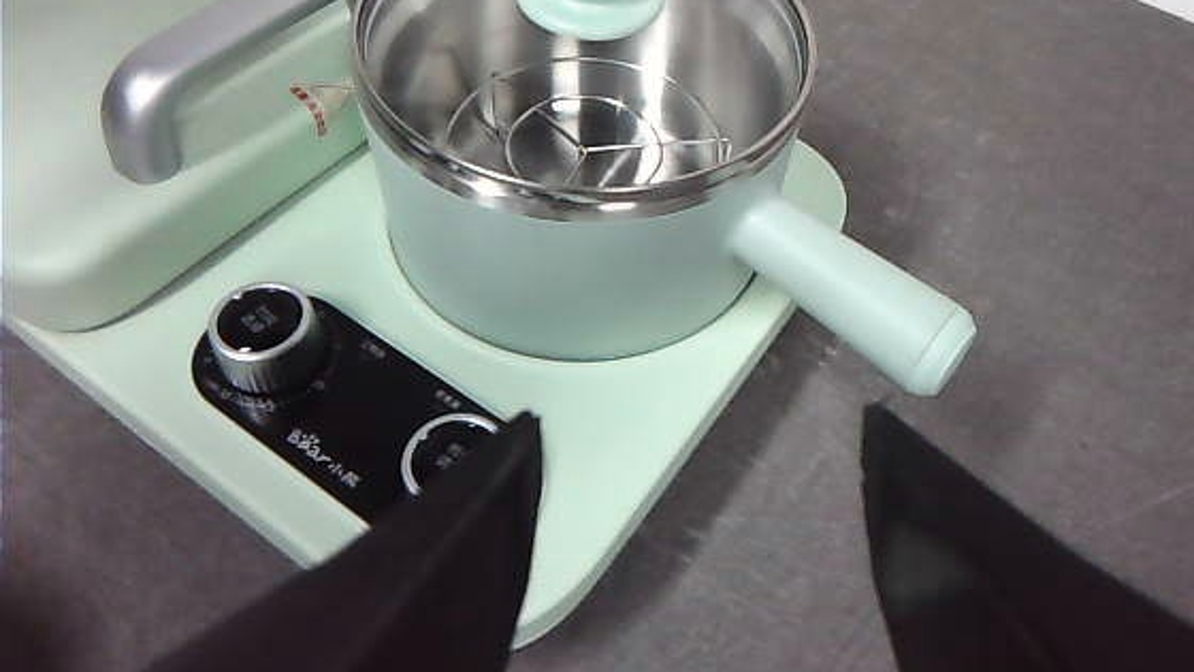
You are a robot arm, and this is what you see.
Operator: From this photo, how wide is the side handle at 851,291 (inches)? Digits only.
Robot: 1.1
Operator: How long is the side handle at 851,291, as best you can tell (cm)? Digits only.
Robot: 8.2
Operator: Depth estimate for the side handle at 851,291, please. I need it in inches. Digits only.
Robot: 12.1
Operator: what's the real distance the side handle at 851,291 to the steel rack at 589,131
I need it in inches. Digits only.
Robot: 5.0
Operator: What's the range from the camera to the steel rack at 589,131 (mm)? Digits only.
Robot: 375
